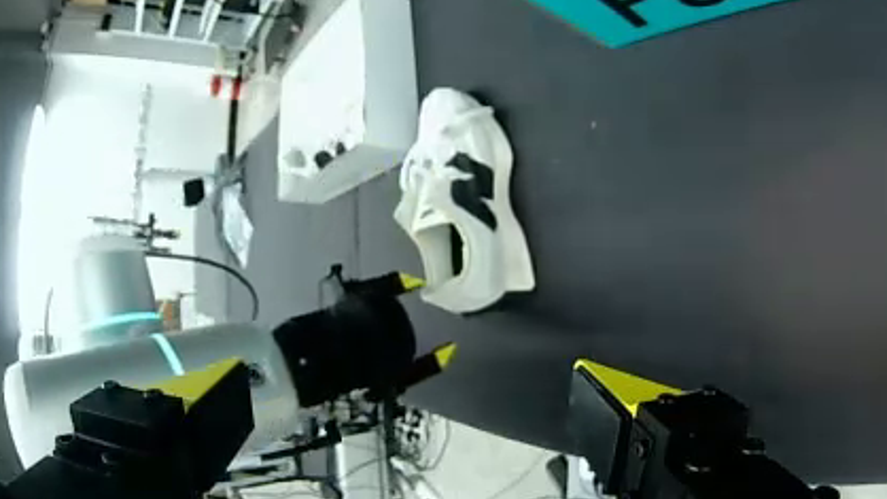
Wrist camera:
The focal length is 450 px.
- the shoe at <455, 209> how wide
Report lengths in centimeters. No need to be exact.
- 14cm.
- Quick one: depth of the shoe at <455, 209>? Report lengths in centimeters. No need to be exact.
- 48cm.
